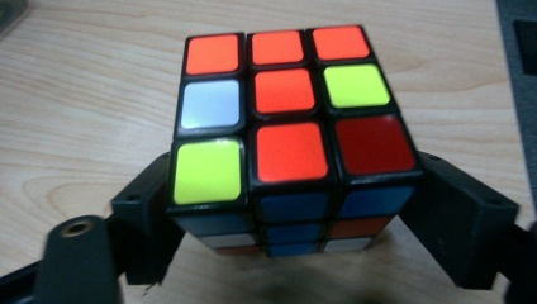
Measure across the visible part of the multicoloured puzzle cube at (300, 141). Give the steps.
Physical size ≈ 5.1 cm
Endpoints: (171, 150), (408, 134)
Apparent size = sqrt((408 - 171)^2 + (150 - 134)^2) = 238 px
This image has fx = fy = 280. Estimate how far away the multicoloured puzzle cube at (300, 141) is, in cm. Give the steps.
Depth = focal length * physical size / apparent size = 280 * 5.1 / 238 = 6.0 cm
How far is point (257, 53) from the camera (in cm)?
7.3
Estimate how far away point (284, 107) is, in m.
0.063
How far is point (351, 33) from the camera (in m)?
0.075
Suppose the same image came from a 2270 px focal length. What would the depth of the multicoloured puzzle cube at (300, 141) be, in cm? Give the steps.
Depth = focal length * physical size / apparent size = 2270 * 5.1 / 238 = 48.6 cm
